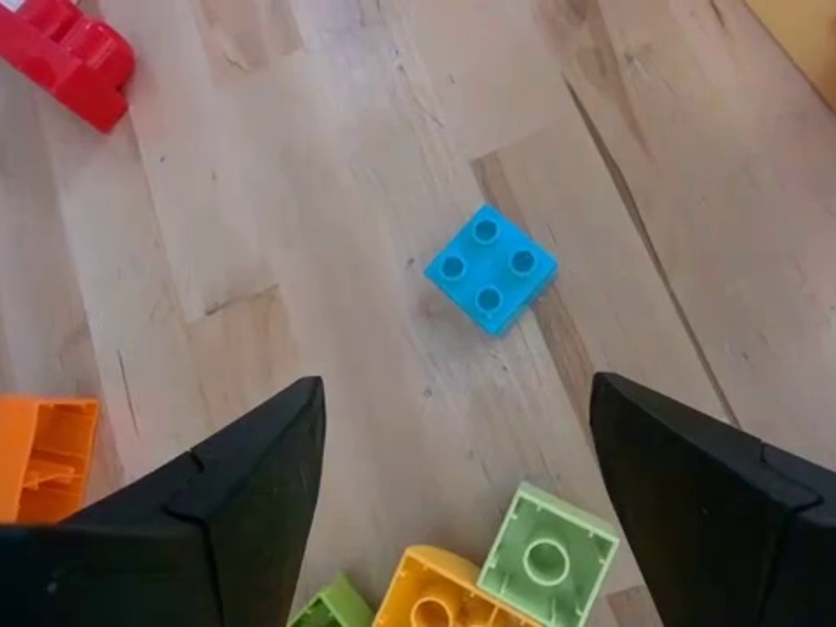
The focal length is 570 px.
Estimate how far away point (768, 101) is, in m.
0.190
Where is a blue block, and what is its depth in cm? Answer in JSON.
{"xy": [493, 269], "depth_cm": 18.4}
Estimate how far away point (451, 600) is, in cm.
17.3
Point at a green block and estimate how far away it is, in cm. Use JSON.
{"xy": [554, 547], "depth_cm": 16.8}
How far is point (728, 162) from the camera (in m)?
0.190
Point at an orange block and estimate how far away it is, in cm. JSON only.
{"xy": [13, 479], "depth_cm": 20.8}
